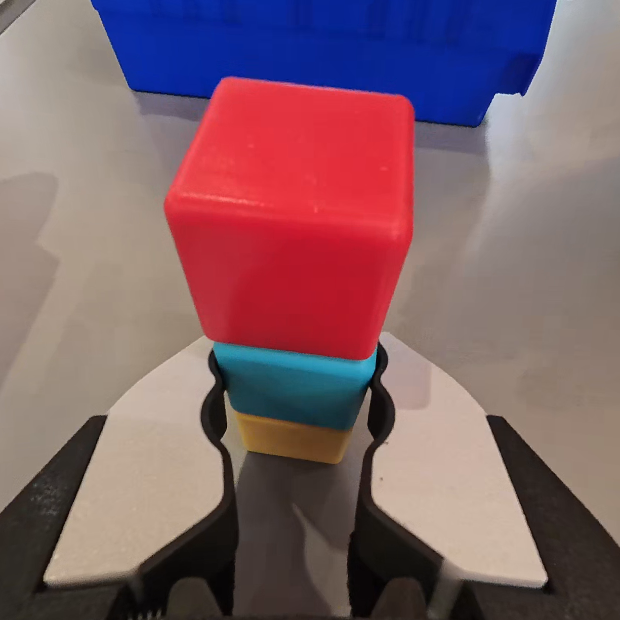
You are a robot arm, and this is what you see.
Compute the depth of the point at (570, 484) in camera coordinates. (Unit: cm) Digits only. 16.3
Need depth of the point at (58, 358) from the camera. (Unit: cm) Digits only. 19.0
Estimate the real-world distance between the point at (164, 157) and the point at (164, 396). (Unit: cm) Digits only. 23.7
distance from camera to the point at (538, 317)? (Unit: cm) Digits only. 21.8
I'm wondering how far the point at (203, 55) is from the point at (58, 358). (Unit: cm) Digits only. 23.1
